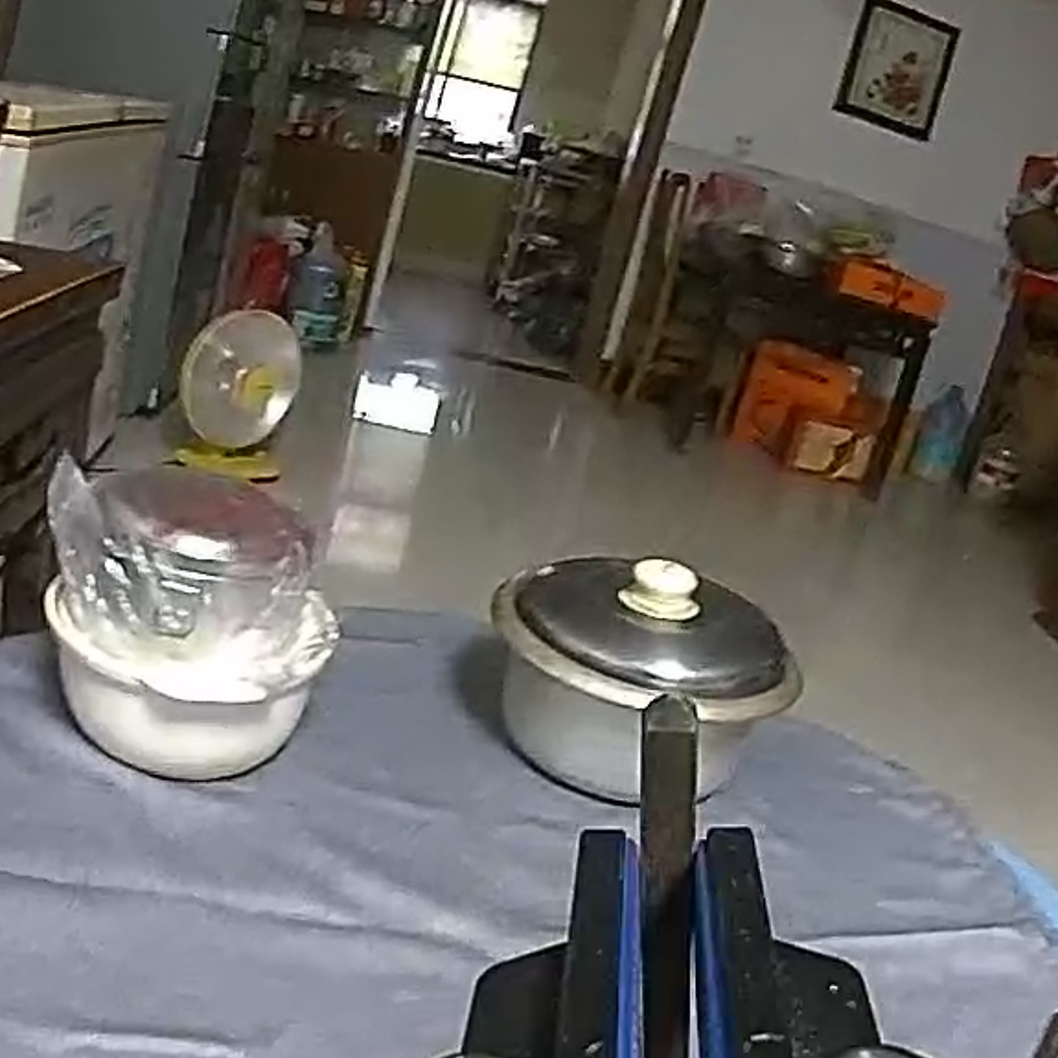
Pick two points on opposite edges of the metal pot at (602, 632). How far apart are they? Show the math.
Actual span: about 20.3 cm
Opposite edges: (503, 687), (796, 664)
Span in pixels = sqrt((796 - 503)^2 + (687 - 664)^2) = 294 px
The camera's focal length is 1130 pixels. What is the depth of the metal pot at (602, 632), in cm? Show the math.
Distance = focal length * actual span / span in pixels = 1130 * 20.3 / 294 = 78.0 cm
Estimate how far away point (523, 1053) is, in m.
0.08
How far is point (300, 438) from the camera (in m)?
3.22
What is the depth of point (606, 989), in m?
0.09
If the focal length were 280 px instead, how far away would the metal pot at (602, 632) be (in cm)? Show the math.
Distance = focal length * actual span / span in pixels = 280 * 20.3 / 294 = 19.3 cm
